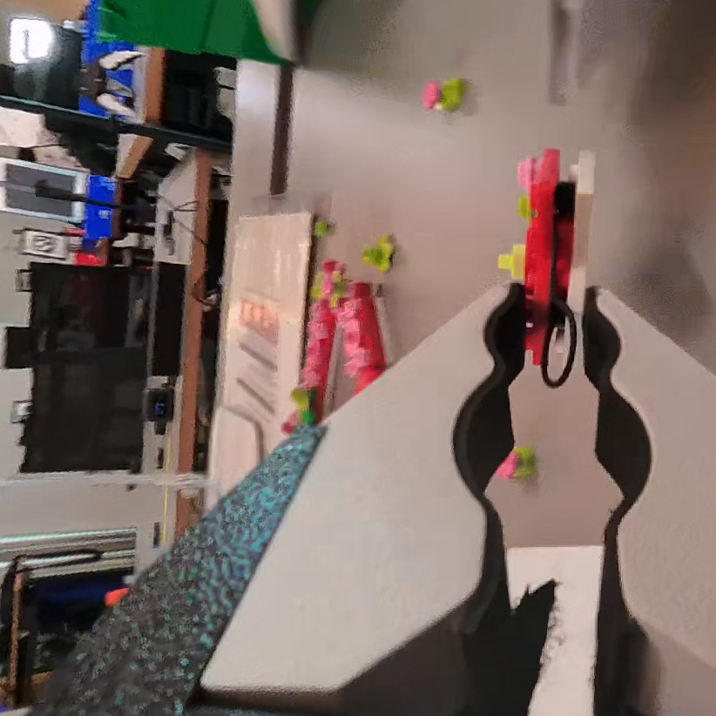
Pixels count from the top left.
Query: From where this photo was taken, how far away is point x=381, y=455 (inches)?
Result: Looks like 3.7 inches.
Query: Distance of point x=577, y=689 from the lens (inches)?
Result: Around 6.5 inches.
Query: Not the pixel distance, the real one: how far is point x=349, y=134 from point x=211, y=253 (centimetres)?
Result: Around 147.8 centimetres, point to point.
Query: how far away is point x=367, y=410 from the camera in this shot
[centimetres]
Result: It's roughly 10.1 centimetres from the lens.
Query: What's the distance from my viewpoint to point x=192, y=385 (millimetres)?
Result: Maybe 1704 millimetres.
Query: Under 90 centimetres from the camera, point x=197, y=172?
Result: No.
